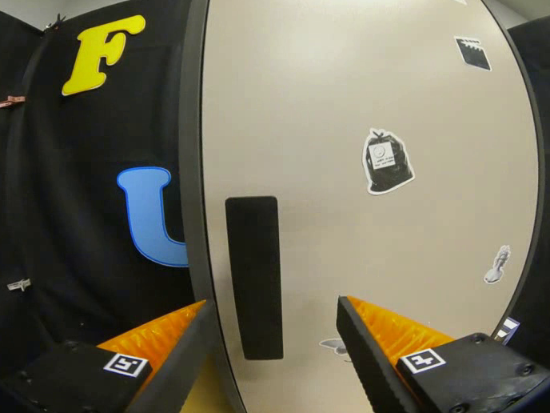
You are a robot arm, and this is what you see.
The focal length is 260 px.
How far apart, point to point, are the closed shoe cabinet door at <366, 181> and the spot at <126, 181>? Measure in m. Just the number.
0.627

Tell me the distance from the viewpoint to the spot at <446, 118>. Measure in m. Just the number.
0.172

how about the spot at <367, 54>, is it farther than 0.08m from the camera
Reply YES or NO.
YES

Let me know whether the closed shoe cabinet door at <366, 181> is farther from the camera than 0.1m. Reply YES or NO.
YES

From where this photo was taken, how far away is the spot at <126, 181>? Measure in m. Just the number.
0.608

